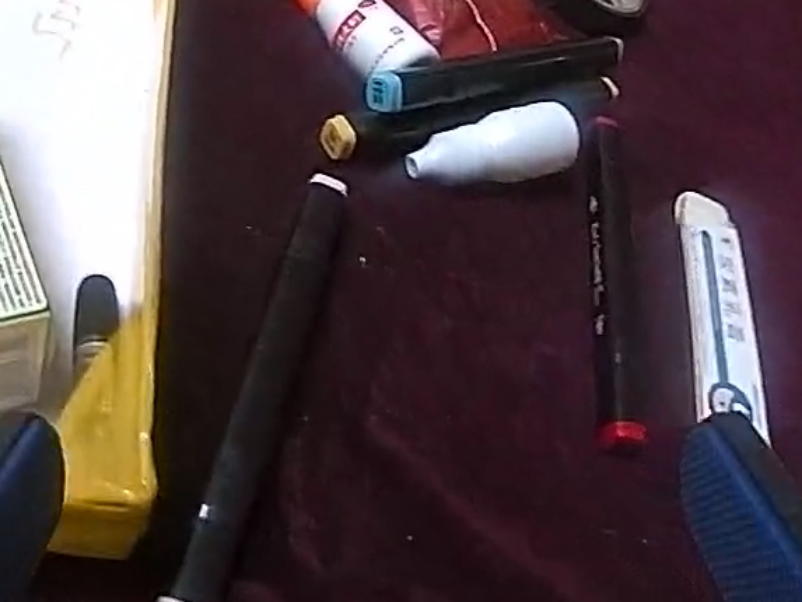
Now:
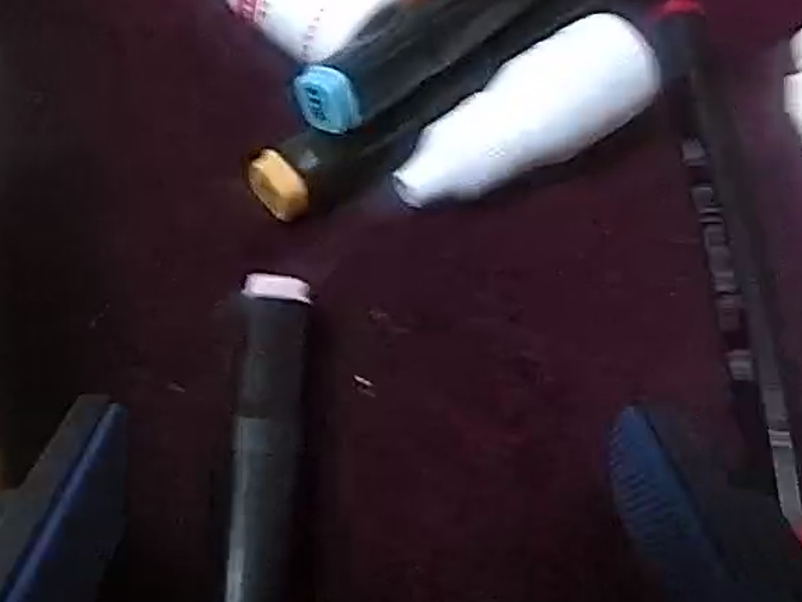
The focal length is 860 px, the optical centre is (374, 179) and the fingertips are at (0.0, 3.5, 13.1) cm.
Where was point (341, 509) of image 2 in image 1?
[334, 326]
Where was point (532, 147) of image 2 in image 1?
[495, 166]
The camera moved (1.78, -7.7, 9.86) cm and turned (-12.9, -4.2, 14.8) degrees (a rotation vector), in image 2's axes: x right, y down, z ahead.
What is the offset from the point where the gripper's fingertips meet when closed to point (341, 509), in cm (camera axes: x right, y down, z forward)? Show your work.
Same point in image 1: (334, 326)
Lens distortion: large, but it mostly cancels out here
With the camera's turn undone = (334, 326) rotated by (12.9, 4.2, -14.8) degrees = (410, 130)
Parallax in y = 130 - 509 = -379 px
Pixels from centre = 130 - 179 = -49 px
Depth = (focal length * move down - pixels from centre * move ahead) / parallax = (860 * (-7.7) - (-49) * 9.86) / (-379) = (-6622 - (-483.14)) / (-379) = -6138.86 / (-379) = 16.2 cm
Right of the camera: about -0.6 cm
Down from the camera: about 6.6 cm
From the fingertips = (right, down, depth) - fingertips = (-0.6, 6.6, 16.2) - (0.0, 3.5, 13.1) = (-0.6, 3.1, 3.1) cm
If I closed now, would that point be between the fingertips? no
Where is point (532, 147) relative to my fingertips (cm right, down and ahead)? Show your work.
Same point in image 1: (495, 166)
Lens distortion: small
With the camera's turn undone = (495, 166) rotated by (12.9, 4.2, -14.8) degrees = (531, -72)
Parallax in y = -72 - 147 = -219 px
Pixels from centre = -72 - 179 = -251 px
Depth = (focal length * move down - pixels from centre * move ahead) / parallax = (860 * (-7.7) - (-251) * 9.86) / (-219) = (-6622 - (-2474.86)) / (-219) = -4147.14 / (-219) = 18.9 cm
Right of the camera = (x - centre x) * depth / focal length = (532 - 374) * 18.9 / 860 = 3.5 cm
Down from the camera = (y - centre y) * depth / focal length = (147 - 179) * 18.9 / 860 = -0.7 cm
From the fingertips = (right, down, depth) - fingertips = (3.5, -0.7, 18.9) - (0.0, 3.5, 13.1) = (3.5, -4.2, 5.8) cm
If I closed now, would that point be between the fingertips? no
